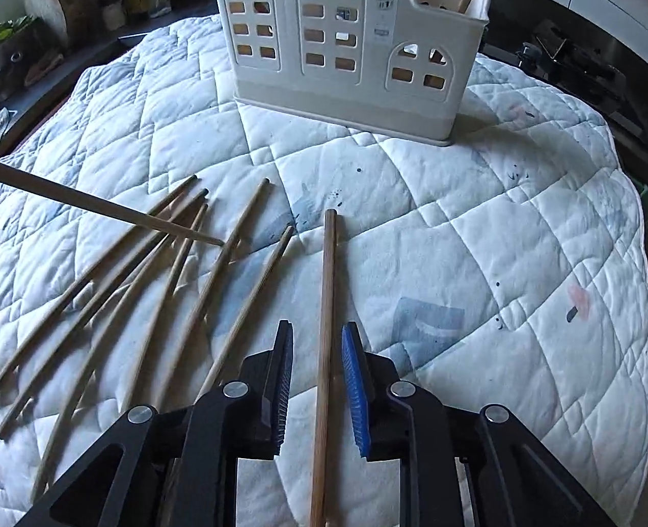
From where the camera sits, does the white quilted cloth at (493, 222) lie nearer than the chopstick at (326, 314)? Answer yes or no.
no

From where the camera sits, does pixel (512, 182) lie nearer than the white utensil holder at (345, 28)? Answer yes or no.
no

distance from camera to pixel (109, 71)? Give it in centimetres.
It's about 29.6 centimetres away.

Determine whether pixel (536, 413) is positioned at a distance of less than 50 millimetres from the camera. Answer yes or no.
no

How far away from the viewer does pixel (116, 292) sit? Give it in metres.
Pixel (116, 292) sits about 0.157 metres away.

